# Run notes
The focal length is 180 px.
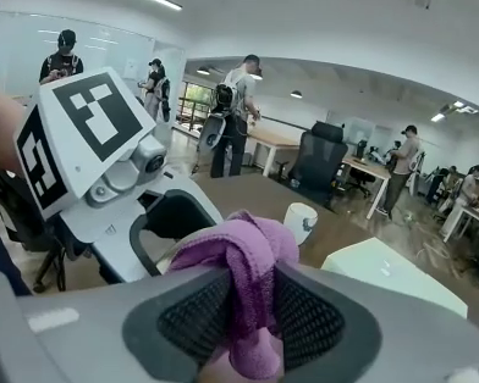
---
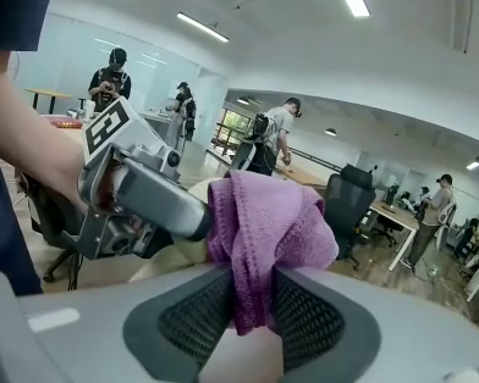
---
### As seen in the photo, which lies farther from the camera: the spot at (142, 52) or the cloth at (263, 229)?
The spot at (142, 52)

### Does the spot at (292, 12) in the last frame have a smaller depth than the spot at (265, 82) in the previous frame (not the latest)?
Yes

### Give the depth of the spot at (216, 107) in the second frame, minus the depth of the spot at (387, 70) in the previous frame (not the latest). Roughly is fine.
3396 mm

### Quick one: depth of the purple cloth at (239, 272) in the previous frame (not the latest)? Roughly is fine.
102 mm

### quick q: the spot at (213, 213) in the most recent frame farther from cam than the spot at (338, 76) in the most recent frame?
No

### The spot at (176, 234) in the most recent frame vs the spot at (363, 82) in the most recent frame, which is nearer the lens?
The spot at (176, 234) in the most recent frame

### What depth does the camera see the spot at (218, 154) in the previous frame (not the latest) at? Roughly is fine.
2396 mm

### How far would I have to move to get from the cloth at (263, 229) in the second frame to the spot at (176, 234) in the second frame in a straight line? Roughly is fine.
50 mm

